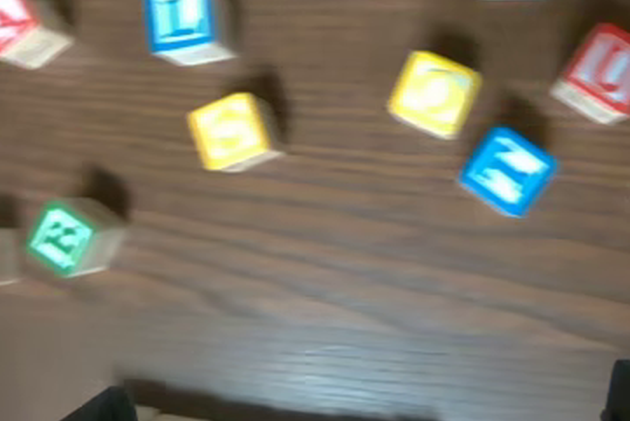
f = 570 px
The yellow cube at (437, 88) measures 3.3 cm across.
